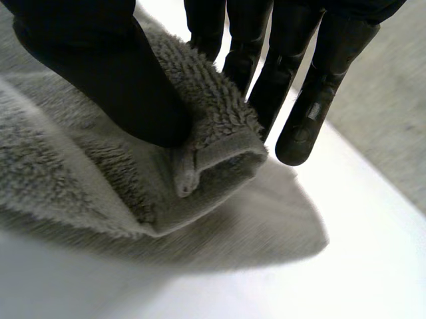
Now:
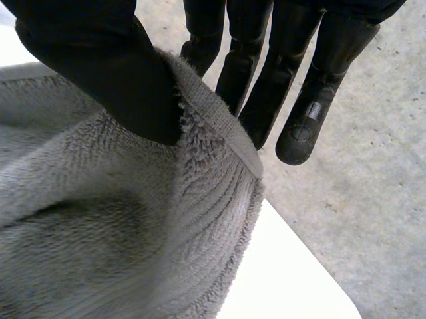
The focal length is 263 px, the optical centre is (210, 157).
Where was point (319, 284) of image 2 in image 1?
[403, 208]
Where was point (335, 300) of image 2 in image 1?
[421, 225]
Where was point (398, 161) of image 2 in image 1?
out of view
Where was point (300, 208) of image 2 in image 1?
[375, 134]
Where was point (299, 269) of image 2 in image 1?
[382, 193]
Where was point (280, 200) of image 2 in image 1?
[351, 128]
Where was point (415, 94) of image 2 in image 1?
out of view
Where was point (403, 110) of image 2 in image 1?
out of view
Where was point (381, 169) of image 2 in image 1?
out of view
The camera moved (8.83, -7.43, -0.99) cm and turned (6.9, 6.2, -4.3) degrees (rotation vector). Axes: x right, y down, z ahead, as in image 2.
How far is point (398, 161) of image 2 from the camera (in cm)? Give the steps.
Same point in image 1: out of view, so can't triangulate
Estimated depth ≈ 52.5 cm
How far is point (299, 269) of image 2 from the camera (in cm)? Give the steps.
Same point in image 1: (382, 193)
Lens distortion: small
With the camera's turn undone = (382, 193) rotated by (-6.9, -6.2, 4.3) degrees = (344, 234)
Parallax in x = 344 - 299 = 45 px
Pixels from centre = 344 - 210 = 134 px
Depth = (focal length · move right - pixels from centre · move ahead) / parallax = (263 · 8.83 - 134 · (-0.99)) / 45 = (2322.29 - (-132.66)) / 45 = 2454.95 / 45 = 54.6 cm
